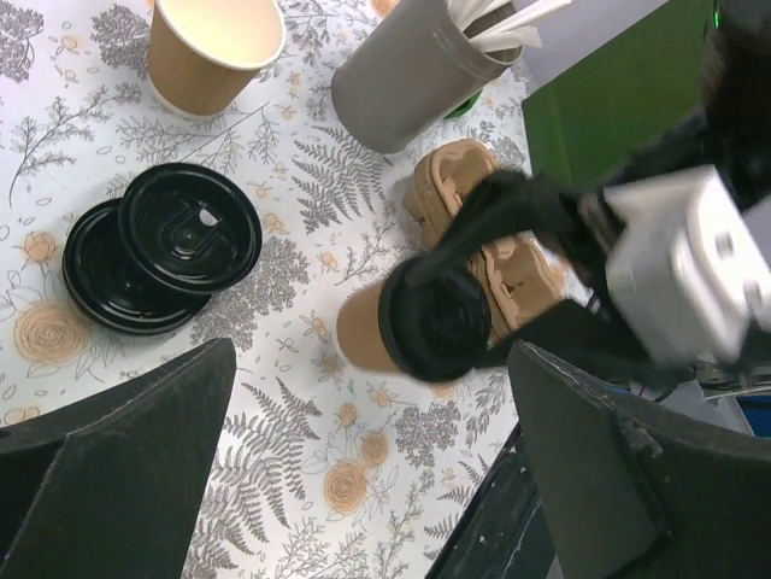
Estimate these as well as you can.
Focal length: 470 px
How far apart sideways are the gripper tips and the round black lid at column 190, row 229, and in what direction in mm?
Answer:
Approximately 119 millimetres to the left.
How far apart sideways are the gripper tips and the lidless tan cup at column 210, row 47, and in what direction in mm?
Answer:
Approximately 106 millimetres to the left.
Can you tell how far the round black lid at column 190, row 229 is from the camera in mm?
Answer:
Somewhere near 304 millimetres.
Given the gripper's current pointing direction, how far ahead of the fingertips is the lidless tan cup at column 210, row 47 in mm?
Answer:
The lidless tan cup at column 210, row 47 is 230 millimetres ahead.
